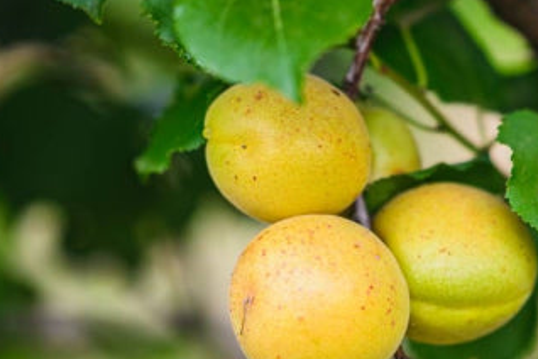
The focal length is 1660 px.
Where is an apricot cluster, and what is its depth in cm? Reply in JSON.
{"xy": [340, 263], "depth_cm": 40.6}
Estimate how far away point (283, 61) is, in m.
0.38
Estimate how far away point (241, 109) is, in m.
0.43
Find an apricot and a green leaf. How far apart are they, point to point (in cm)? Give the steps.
Apricot: at (318, 302), depth: about 40.3 cm
Green leaf: at (271, 17), depth: about 39.0 cm
Offset across the image: about 6.9 cm
Depth offset = 40.3 - 39.0 = 1.3 cm
Total distance = sqrt(offset across the image^2 + depth offset^2) = sqrt(6.9^2 + 1.3^2) = 7.0 cm
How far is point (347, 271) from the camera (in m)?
0.41
